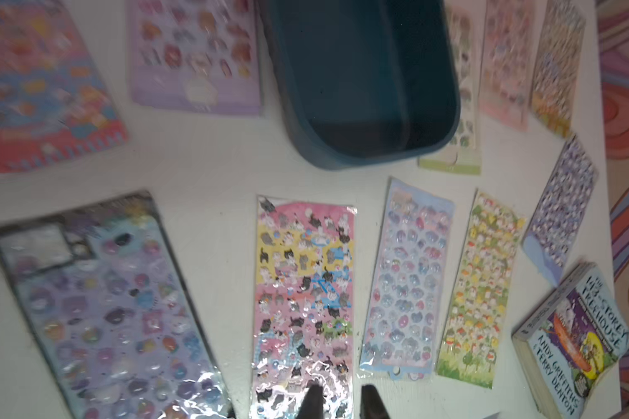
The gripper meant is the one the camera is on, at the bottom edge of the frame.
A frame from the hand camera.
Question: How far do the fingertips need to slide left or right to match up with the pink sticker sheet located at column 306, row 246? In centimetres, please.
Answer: left 3.1

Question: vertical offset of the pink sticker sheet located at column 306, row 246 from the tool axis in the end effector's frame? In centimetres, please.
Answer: down 3.3

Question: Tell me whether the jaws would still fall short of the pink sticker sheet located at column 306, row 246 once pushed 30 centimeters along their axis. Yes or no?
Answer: no

